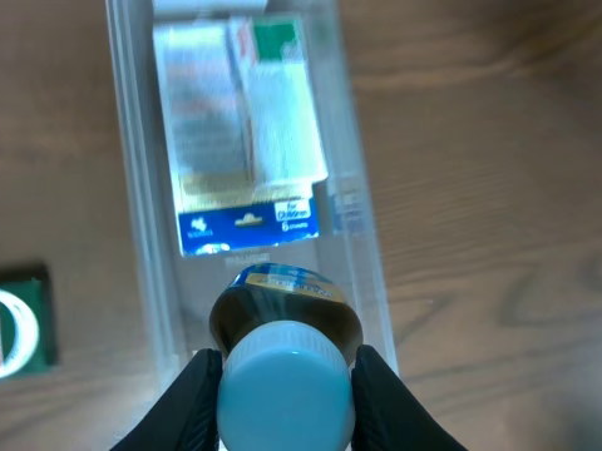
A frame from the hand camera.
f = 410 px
Prompt: What is the direct line distance between the point at <69, 162> and the point at <39, 18>, in cm? Digits only.
Response: 12

Prompt: What is the direct line distance between the point at <6, 222> and the point at <250, 426>, in cm? Digits only.
Response: 29

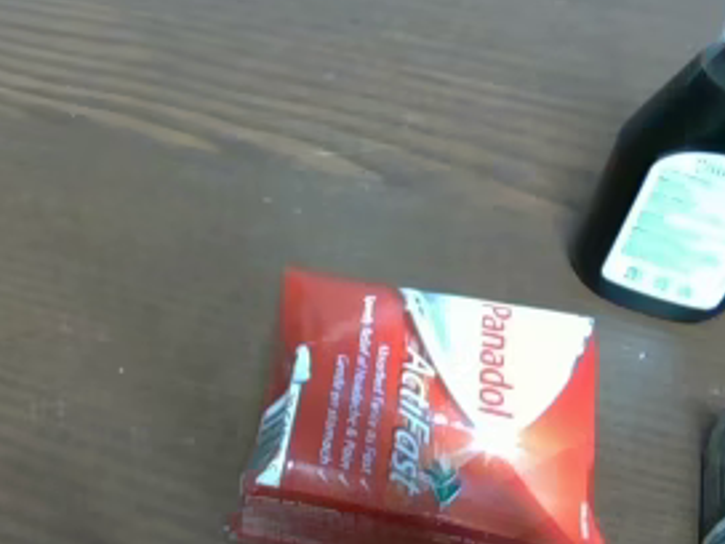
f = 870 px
Prompt: What is the direct line distance between the point at <38, 489> and the point at <371, 417>, in cm? Digits only.
Response: 9

Prompt: What is the direct line distance between the point at <435, 409> and the point at <678, 78>, in cm? Digits only.
Response: 11

